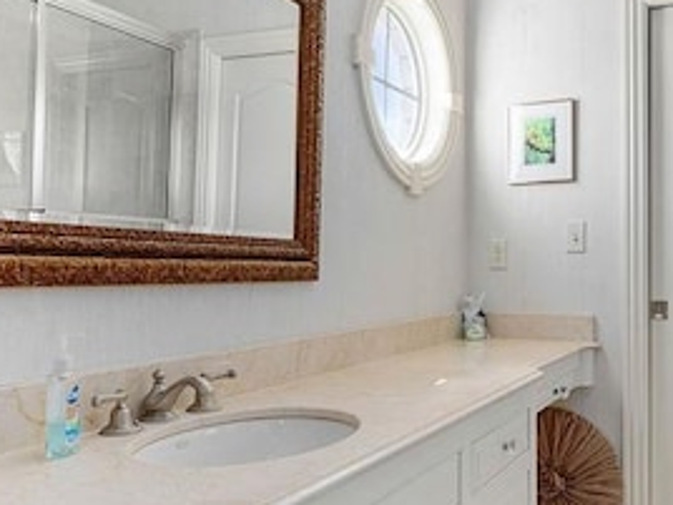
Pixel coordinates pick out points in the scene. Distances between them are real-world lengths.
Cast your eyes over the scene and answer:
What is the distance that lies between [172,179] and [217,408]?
48 cm

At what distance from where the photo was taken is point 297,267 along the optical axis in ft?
6.05

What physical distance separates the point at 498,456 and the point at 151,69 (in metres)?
1.16

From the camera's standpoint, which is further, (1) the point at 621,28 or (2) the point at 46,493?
(1) the point at 621,28

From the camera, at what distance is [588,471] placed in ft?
8.13

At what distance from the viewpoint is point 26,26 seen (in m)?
1.25

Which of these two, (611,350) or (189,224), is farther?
(611,350)

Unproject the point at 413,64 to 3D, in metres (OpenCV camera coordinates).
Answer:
(0.30, -0.70, 2.60)

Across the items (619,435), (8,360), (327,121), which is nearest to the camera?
(8,360)

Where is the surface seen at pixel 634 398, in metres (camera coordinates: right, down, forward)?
(1.12, 0.54, 2.44)

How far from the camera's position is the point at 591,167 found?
2.55 m

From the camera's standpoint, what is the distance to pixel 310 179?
6.25ft

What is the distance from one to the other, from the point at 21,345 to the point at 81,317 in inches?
4.7

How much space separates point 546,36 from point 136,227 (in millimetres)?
1907

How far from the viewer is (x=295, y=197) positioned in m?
1.87

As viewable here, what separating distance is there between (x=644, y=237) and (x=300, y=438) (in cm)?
160

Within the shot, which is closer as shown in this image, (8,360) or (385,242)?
(8,360)

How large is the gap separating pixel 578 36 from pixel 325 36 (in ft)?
3.81

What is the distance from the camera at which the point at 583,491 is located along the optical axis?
2483 millimetres

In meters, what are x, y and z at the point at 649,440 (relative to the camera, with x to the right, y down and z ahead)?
(1.18, 0.71, 2.45)

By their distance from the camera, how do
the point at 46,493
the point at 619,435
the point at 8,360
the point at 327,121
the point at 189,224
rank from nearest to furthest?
the point at 46,493 → the point at 8,360 → the point at 189,224 → the point at 327,121 → the point at 619,435

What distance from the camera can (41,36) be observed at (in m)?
1.27

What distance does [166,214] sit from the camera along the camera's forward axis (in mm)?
1514
